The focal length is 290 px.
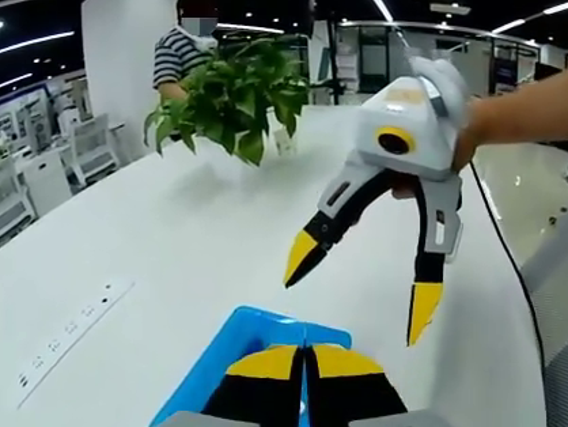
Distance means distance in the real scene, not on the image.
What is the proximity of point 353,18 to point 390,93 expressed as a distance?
6.316 metres

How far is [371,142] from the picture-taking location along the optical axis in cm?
19.4

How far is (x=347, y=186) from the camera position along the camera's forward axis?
0.774 feet

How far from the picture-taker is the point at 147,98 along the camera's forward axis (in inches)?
104.25

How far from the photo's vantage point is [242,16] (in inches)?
173.27

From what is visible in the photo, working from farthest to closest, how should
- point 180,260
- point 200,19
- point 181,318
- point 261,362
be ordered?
1. point 200,19
2. point 180,260
3. point 181,318
4. point 261,362

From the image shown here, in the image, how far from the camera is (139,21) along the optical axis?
7.643 feet

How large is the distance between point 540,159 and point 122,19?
5.596 meters

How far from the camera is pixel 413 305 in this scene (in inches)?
7.18

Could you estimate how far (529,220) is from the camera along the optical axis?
171.0 centimetres

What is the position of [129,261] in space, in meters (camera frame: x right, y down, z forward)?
(-0.276, 0.085, 0.456)

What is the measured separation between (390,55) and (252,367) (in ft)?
21.439

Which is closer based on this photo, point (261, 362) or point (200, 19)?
point (261, 362)

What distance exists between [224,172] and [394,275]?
57.0 centimetres

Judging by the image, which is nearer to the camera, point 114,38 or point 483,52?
point 114,38

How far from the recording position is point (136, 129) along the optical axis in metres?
2.668

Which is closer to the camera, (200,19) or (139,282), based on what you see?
(139,282)

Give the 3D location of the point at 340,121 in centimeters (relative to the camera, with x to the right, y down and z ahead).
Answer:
(25.5, -42.3, 125.6)

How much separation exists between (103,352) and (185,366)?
0.123 meters

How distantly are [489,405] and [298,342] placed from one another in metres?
0.215

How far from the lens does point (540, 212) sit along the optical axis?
177.8 centimetres

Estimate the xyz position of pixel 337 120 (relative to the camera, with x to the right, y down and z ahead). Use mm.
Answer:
(248, -438, 1282)

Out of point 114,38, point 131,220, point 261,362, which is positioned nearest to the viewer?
point 261,362
